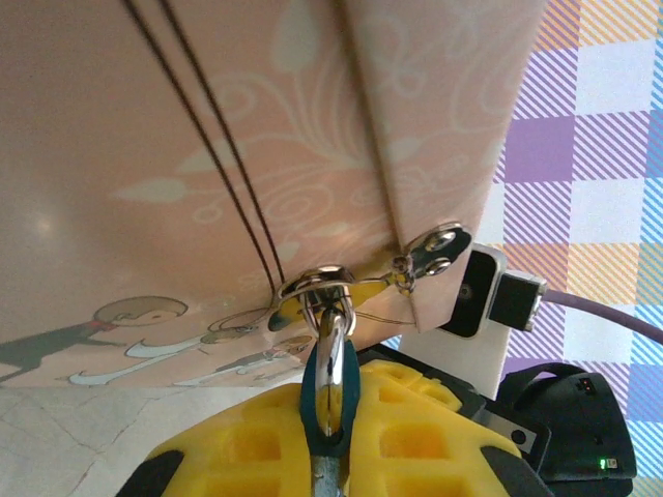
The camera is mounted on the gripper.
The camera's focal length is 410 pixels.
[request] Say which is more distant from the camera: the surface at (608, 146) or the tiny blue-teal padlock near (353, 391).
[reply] the surface at (608, 146)
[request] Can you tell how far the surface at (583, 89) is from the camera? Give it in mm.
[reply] The camera is 543 mm from the surface at (583, 89).
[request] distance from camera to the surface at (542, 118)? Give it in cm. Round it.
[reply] It's about 56 cm away.
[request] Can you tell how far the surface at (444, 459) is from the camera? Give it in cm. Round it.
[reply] Somewhere near 6 cm.
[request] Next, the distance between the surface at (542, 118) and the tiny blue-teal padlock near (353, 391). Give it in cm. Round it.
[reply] roughly 60 cm
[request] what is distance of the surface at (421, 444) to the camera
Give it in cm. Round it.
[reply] Roughly 7 cm from the viewpoint.
